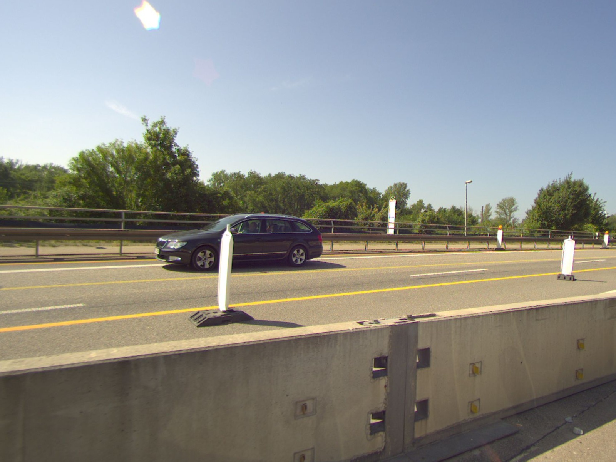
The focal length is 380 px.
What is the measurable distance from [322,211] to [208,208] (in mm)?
6555

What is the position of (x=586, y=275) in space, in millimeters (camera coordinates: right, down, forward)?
(9046, 1399, 11687)

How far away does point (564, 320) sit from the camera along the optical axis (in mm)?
3358

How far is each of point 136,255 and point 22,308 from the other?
6478mm

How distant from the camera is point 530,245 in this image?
25.6 m

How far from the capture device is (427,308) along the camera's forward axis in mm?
6622

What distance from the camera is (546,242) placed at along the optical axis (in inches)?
1180

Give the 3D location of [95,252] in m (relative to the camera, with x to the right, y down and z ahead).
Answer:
(-6.51, 0.63, 12.16)

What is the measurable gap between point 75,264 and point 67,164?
7025 millimetres

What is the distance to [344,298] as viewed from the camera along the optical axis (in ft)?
23.9

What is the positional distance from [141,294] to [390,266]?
760cm

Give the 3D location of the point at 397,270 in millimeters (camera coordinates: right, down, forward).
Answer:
(2749, 1143, 11354)

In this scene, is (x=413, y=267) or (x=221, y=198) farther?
(x=221, y=198)

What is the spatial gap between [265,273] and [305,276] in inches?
40.2

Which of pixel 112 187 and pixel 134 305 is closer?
pixel 134 305

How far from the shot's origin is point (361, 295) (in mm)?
7505

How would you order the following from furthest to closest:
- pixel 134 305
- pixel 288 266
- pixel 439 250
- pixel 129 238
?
pixel 439 250 → pixel 129 238 → pixel 288 266 → pixel 134 305

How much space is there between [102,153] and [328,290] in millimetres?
12363

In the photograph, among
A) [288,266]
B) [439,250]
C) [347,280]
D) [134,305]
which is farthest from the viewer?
[439,250]

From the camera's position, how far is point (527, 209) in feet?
134

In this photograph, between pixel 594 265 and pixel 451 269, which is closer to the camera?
pixel 451 269

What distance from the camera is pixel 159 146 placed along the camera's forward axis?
17619 millimetres

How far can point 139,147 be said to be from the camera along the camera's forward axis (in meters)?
17.3
